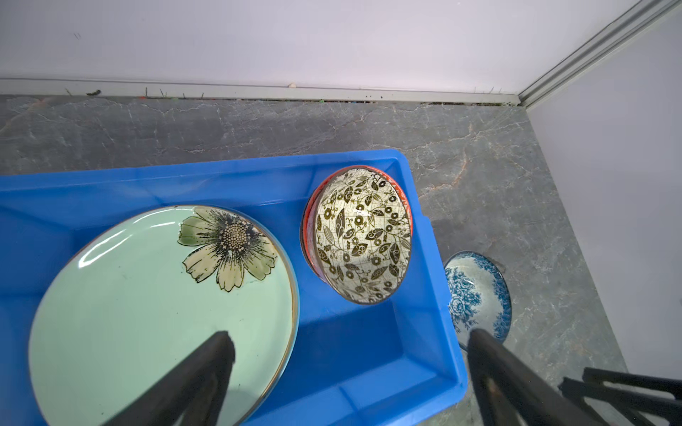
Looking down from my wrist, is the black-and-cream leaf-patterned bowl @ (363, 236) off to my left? Nope.
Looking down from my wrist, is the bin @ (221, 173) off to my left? Yep.
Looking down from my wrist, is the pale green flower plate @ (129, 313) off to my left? Yep.
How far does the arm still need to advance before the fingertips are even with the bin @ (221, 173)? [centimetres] Around 14.6 cm forward.
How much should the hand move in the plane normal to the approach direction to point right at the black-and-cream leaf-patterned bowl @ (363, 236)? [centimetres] Move 2.3 cm right and 6.1 cm down.
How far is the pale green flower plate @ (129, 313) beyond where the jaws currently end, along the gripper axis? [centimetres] The pale green flower plate @ (129, 313): 9.5 cm.
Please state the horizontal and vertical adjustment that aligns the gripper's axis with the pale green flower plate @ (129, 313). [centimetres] Move 19.3 cm left and 8.8 cm down.
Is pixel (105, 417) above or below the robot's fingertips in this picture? Pixel (105, 417) appears below the robot's fingertips in the picture.
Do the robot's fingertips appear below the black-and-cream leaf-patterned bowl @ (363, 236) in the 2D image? Yep.
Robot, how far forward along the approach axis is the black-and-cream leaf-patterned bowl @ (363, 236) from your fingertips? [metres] 0.171 m from the fingertips.
